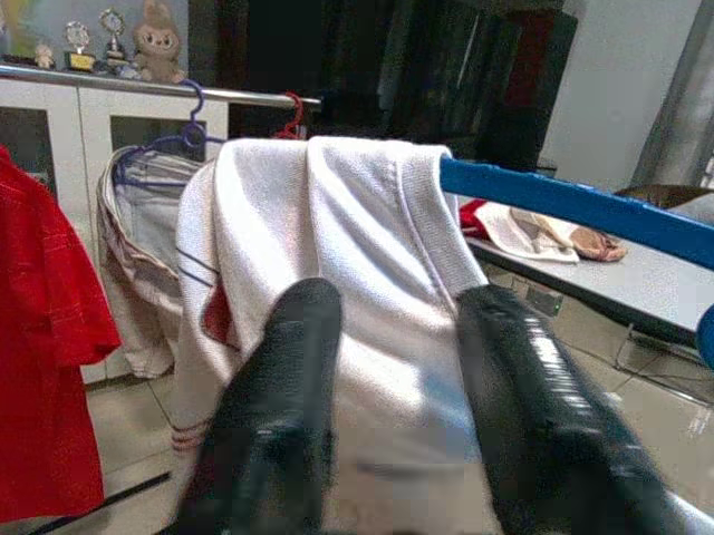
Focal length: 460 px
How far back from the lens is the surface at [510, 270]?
The depth is 74.5 cm.
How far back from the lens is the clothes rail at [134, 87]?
The depth is 69.6 cm.
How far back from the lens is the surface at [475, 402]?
The depth is 8.2 cm.
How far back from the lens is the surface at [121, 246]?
The depth is 73.3 cm.
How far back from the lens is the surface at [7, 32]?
The depth is 103.9 cm.
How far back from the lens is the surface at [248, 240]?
The depth is 13.8 cm.
